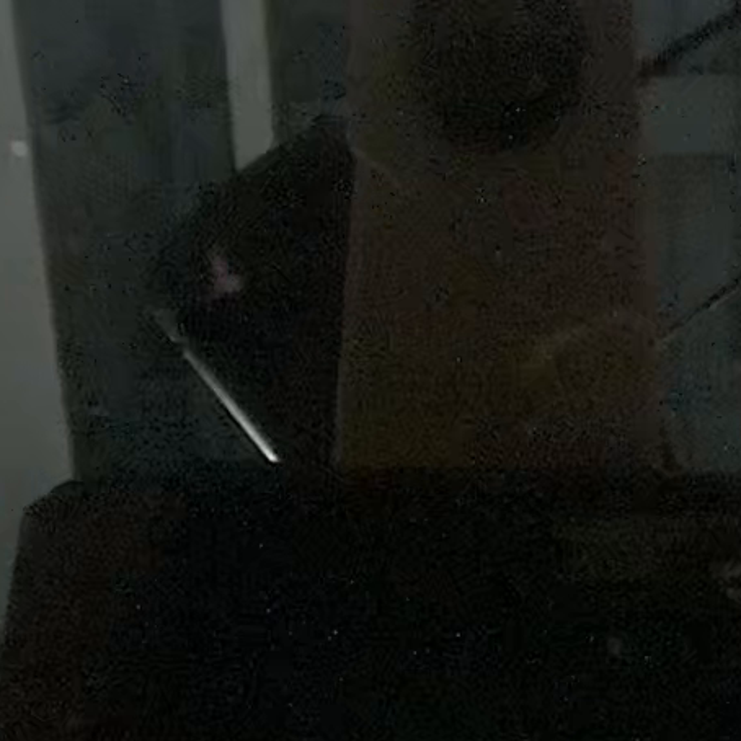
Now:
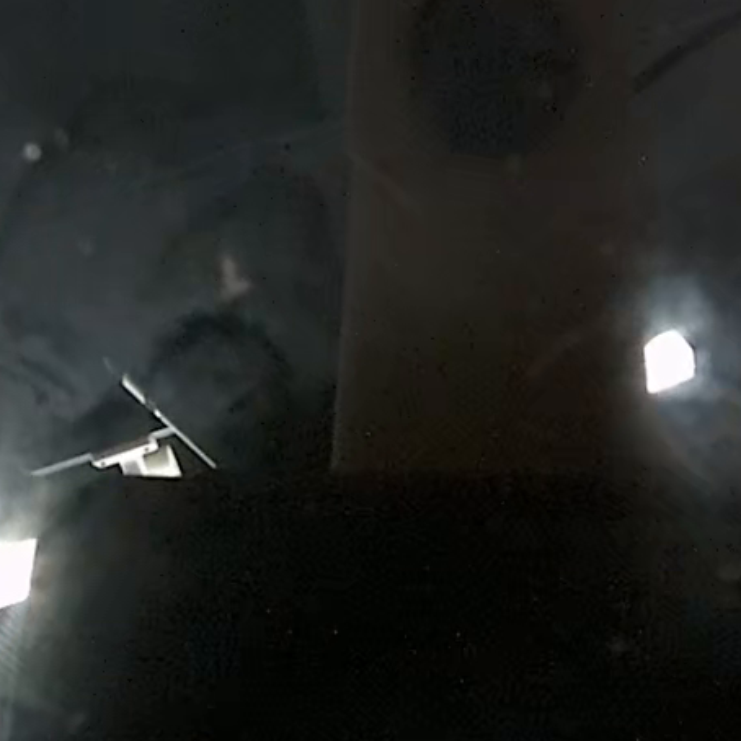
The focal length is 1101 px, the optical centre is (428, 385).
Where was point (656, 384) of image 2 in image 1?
moved
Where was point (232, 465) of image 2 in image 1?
moved
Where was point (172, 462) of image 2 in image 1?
moved
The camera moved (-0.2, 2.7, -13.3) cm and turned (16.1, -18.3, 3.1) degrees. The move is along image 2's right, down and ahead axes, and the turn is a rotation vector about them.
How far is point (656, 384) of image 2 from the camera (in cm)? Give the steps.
Match in image 1: it moved, so can't triangulate
Depth by eye ≈ 7.8 cm
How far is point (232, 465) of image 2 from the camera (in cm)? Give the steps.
Match in image 1: it moved, so can't triangulate
Depth by eye ≈ 8.2 cm
